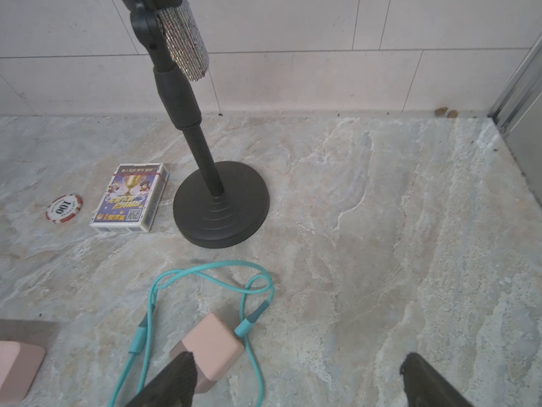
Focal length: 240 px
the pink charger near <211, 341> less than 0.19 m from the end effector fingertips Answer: yes
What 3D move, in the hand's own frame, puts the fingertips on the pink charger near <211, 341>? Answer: left 0.074 m, down 0.090 m, forward 0.083 m
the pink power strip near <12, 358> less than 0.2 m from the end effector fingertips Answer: no
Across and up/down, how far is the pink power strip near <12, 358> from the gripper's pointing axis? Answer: left 0.242 m, down 0.099 m
